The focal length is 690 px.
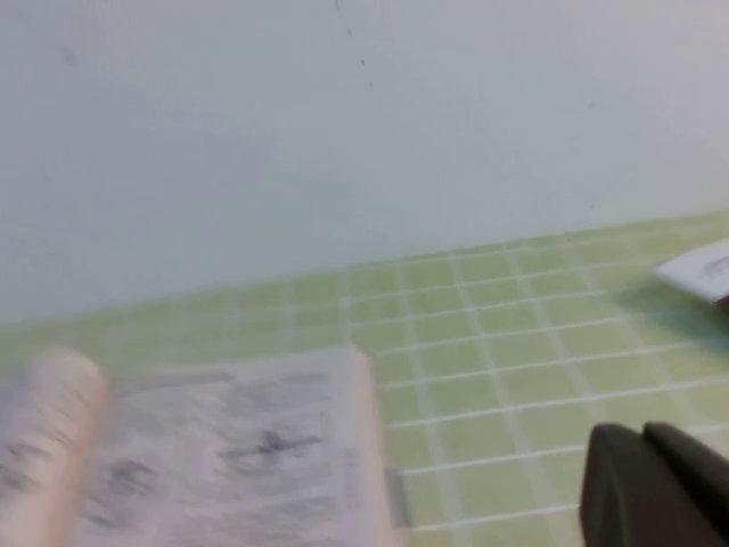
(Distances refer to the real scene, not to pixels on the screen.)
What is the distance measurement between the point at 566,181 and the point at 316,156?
0.20 meters

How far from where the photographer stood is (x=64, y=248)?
0.54 meters

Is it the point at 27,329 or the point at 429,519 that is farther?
the point at 27,329

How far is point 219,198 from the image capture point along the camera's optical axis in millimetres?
531

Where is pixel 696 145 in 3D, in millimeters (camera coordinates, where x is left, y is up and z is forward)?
(-258, 111, 540)

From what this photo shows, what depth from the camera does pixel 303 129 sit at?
507 millimetres

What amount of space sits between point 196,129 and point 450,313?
0.23 metres

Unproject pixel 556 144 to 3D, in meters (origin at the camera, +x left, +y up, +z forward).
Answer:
(-0.147, 0.110, 0.528)

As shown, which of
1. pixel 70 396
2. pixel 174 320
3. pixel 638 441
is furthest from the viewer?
pixel 174 320

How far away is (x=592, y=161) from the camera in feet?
1.77

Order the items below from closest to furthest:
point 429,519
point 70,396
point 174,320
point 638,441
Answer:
point 638,441, point 429,519, point 70,396, point 174,320

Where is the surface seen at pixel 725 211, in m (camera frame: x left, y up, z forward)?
(-0.298, 0.064, 0.573)

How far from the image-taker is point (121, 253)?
54.9 centimetres

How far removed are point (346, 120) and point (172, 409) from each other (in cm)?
23.7

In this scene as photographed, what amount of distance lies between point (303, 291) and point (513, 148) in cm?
19.6

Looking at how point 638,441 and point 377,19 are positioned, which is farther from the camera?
point 377,19

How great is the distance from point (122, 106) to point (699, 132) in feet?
1.41

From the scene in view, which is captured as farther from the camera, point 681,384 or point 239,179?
point 239,179

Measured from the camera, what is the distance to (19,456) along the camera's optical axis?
39.8cm

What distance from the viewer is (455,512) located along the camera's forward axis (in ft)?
1.16

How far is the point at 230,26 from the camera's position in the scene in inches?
18.38

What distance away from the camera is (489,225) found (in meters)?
0.56

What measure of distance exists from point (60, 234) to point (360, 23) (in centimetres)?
27.7
